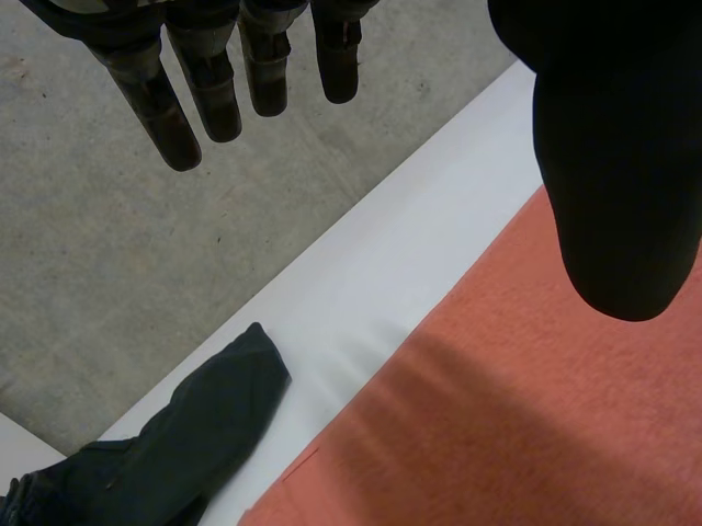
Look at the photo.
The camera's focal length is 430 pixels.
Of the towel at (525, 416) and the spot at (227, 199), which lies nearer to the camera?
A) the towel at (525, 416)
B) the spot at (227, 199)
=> A
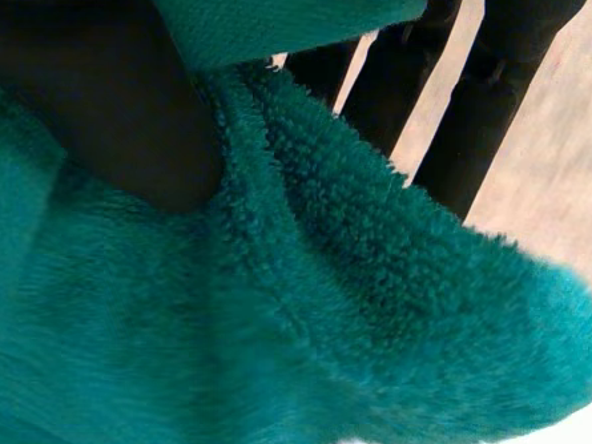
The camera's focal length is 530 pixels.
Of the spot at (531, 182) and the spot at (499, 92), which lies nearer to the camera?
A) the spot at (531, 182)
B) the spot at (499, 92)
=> B
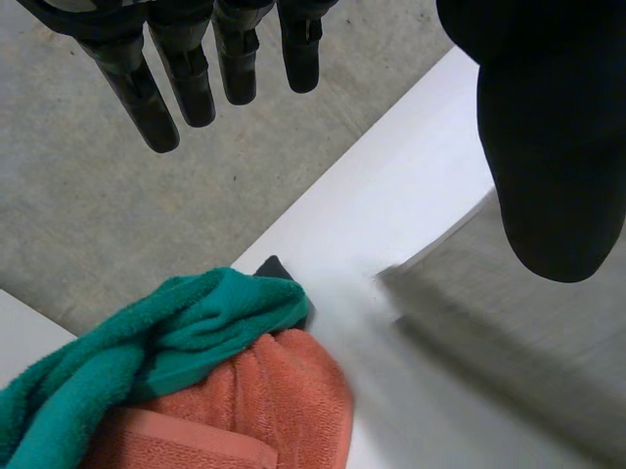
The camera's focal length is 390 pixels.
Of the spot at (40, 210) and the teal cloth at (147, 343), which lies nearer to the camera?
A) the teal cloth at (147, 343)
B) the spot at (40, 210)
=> A
